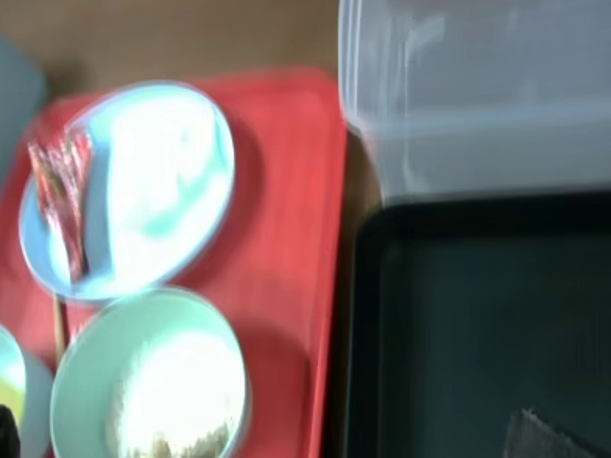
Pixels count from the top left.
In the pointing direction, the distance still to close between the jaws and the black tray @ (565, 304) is 16 cm.
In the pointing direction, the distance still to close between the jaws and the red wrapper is 34 cm.
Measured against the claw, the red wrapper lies left.
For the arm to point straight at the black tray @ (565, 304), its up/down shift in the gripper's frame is 7 cm down.
